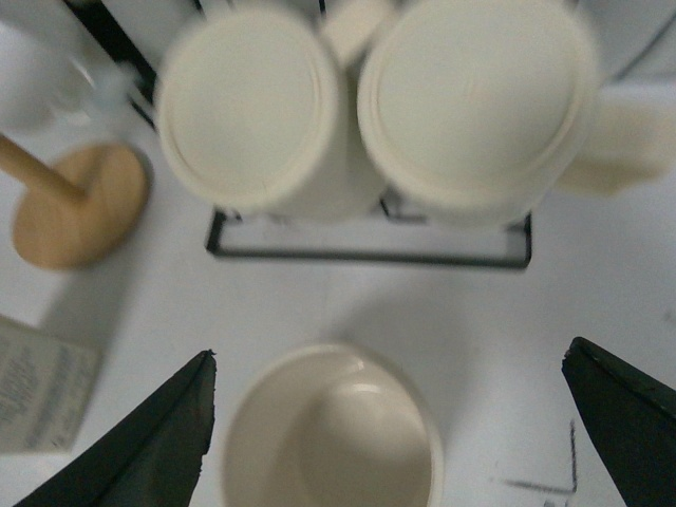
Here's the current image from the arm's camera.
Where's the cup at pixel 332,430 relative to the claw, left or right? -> My answer: left.
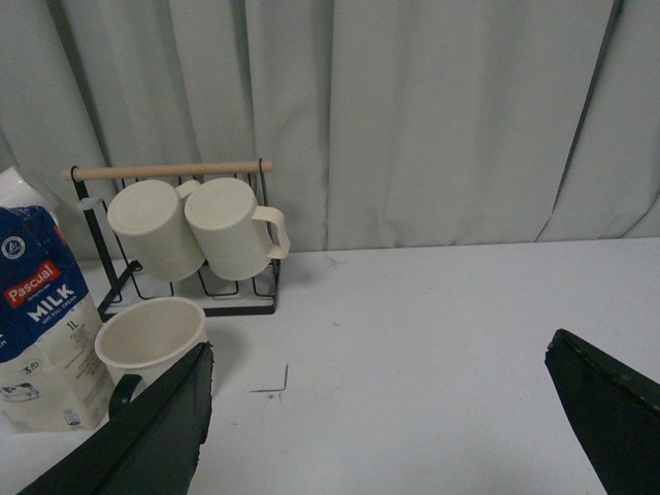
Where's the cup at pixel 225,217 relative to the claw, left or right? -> My answer: left.
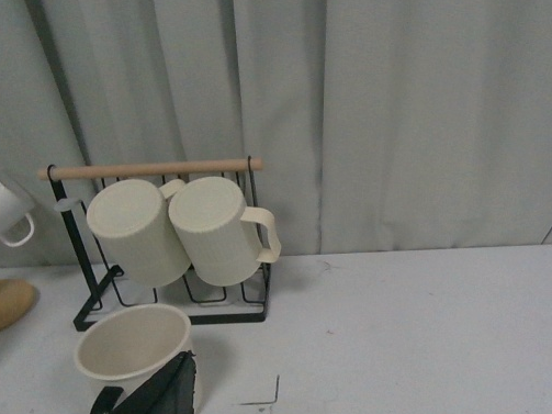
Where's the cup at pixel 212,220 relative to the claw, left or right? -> My answer: left.
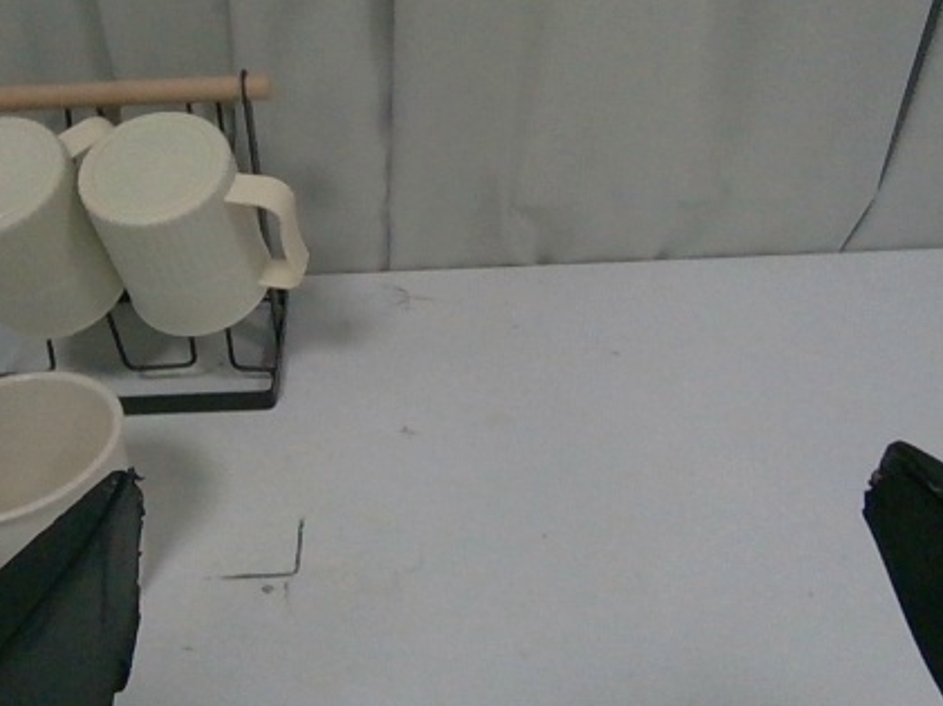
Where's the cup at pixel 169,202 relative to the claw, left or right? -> My answer: left.
